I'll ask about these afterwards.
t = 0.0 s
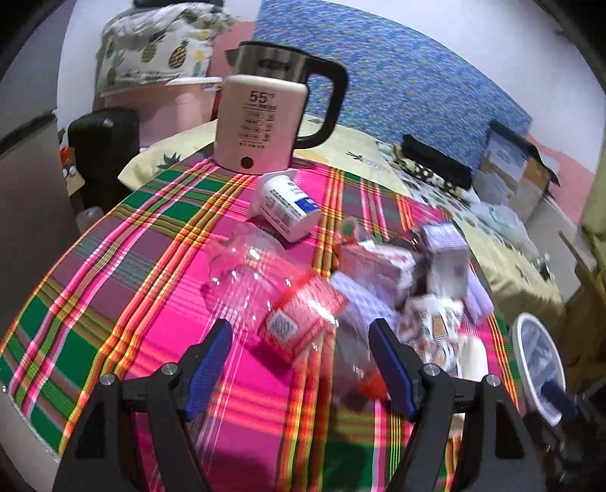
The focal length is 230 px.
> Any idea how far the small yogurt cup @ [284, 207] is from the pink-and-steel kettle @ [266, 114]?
169 millimetres
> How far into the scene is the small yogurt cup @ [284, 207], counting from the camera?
225 millimetres
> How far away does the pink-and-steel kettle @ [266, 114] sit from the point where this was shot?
282 millimetres
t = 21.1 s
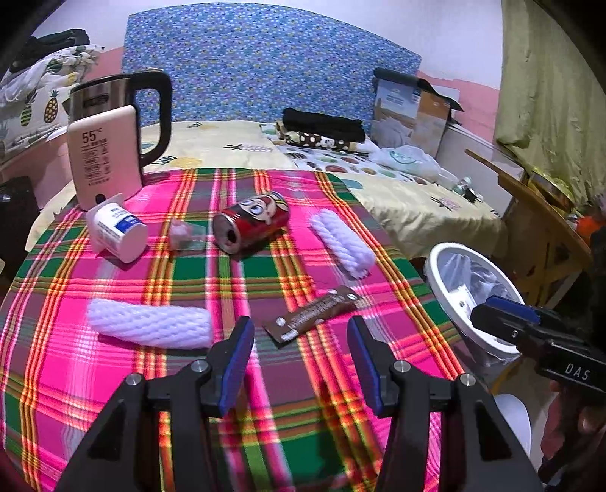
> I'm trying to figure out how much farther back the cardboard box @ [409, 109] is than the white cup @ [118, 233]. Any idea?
797 millimetres
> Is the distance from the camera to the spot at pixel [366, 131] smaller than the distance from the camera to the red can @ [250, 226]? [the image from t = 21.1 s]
no
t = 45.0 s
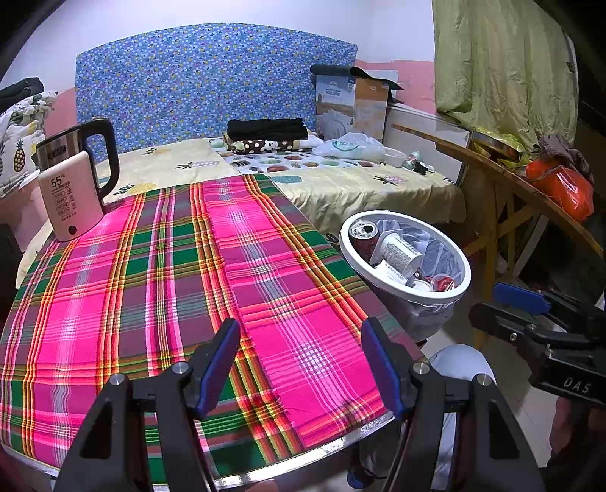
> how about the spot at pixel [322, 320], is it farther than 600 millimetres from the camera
no
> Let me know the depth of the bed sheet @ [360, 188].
771 millimetres
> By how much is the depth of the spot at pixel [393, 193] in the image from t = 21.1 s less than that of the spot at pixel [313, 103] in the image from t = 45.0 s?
623 millimetres
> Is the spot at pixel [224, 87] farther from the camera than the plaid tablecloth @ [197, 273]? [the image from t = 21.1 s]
yes
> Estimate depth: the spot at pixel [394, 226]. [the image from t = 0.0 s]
345 millimetres
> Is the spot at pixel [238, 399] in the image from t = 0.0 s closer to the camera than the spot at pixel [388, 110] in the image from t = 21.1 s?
yes
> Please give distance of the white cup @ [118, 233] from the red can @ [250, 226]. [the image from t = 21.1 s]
142 millimetres
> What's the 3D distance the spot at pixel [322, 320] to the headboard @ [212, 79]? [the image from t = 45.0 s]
1482 millimetres
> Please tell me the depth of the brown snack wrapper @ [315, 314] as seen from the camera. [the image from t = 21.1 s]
201 millimetres
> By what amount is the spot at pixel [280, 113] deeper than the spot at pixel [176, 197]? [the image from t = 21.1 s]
871 millimetres
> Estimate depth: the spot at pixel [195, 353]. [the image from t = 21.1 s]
160 millimetres
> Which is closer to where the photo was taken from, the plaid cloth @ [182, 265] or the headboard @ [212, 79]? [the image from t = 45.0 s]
the plaid cloth
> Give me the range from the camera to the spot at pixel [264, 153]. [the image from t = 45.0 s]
1054 millimetres
